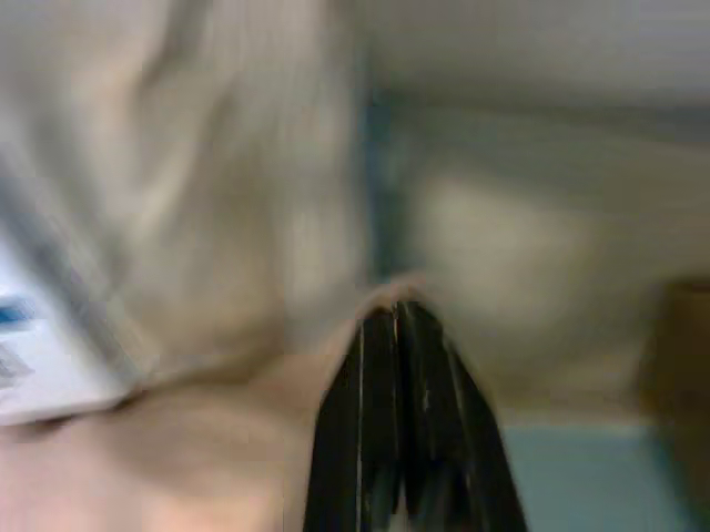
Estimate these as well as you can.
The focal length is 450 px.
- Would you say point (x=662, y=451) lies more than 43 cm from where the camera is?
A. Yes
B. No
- A
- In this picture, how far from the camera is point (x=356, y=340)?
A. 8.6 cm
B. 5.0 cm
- A
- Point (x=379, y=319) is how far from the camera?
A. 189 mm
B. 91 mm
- B
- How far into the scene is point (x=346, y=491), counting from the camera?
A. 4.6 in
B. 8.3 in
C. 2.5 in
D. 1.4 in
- C
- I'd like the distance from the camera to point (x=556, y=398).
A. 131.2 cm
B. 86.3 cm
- B
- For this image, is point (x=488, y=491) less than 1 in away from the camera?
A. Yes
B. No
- B
